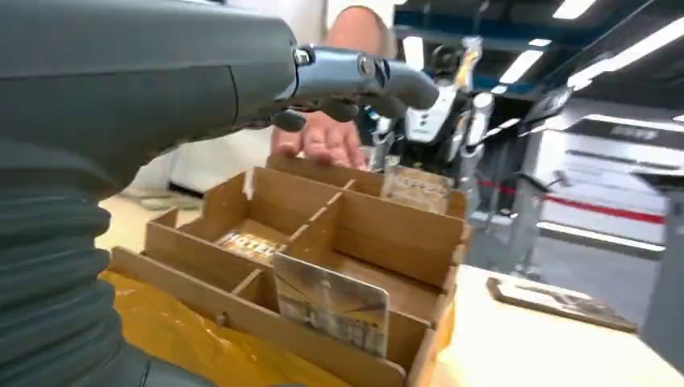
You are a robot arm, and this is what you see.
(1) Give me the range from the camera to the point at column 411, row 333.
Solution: Approx. 0.172 m.
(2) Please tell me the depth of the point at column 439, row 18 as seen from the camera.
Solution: Approx. 3.926 m.
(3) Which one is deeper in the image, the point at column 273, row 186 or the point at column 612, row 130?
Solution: The point at column 612, row 130.
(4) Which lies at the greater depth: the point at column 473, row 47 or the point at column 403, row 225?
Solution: The point at column 473, row 47.
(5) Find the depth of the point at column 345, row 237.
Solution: Approx. 0.290 m.
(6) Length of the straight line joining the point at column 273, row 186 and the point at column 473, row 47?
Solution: Approx. 1.926 m.
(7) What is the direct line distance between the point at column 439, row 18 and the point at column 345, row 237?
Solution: Approx. 4.308 m.
